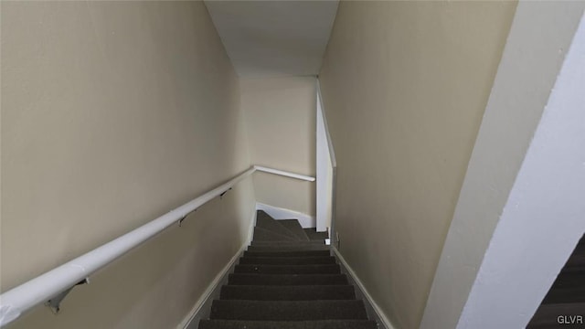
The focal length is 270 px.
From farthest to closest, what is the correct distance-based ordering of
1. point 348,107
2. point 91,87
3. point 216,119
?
point 216,119, point 348,107, point 91,87

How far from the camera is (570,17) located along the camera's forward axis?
1.21 feet

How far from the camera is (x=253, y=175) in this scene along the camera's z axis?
4480 mm

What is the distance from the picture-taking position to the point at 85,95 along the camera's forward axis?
0.67 m

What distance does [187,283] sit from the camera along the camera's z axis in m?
1.30

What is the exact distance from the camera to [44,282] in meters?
0.45

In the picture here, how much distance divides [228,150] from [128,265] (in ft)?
5.75

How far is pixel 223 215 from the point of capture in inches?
85.1

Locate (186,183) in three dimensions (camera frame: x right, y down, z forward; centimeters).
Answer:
(-52, 9, 134)

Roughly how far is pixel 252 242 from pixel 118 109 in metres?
3.23

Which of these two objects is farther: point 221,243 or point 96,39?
point 221,243

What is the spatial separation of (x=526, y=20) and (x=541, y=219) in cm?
35

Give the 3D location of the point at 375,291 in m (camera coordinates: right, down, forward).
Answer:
(0.40, 0.61, 1.32)

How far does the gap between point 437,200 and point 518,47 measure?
42 cm

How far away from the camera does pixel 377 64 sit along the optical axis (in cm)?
117

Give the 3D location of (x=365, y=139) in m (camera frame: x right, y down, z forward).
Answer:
(0.38, -0.13, 1.42)

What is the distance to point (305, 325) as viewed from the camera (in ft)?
4.33

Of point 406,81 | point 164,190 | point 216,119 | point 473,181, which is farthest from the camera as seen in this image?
point 216,119

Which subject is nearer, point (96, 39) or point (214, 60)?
point (96, 39)

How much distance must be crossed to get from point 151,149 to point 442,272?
1012 millimetres

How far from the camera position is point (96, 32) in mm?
719

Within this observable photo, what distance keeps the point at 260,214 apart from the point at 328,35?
10.4 ft

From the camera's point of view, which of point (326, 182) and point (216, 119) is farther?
point (326, 182)
